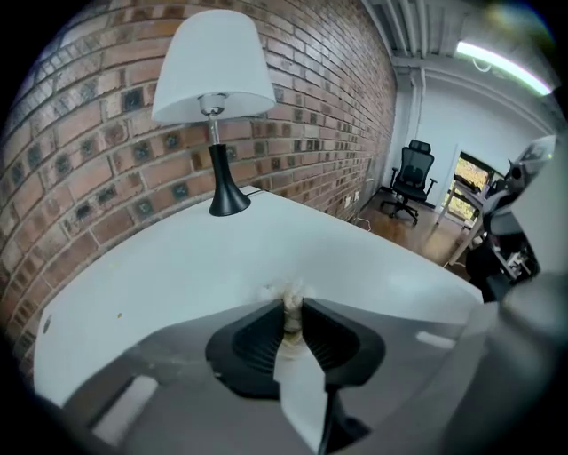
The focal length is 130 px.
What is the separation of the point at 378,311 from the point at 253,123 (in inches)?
19.49

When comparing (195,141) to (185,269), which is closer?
(185,269)

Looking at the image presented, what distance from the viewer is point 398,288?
0.404ft

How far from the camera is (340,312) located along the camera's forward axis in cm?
7.6

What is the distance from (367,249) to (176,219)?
0.385 metres

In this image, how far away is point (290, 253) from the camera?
17.5 centimetres

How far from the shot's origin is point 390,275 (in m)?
0.138

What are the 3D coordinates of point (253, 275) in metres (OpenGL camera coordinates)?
(-0.041, -0.050, -0.148)

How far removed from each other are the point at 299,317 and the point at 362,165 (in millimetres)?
1426

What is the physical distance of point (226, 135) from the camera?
0.294 metres

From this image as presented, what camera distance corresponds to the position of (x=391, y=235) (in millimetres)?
1423

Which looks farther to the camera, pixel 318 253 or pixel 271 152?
pixel 271 152

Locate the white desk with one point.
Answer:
(160, 267)

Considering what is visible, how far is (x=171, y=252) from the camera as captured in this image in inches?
6.85

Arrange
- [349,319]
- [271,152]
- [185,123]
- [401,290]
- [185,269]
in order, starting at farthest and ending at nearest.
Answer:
[271,152]
[185,123]
[185,269]
[401,290]
[349,319]

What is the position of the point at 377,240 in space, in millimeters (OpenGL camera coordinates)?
(141, -13, -192)

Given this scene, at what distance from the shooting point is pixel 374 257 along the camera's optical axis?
164 millimetres

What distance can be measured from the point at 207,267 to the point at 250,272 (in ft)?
0.202
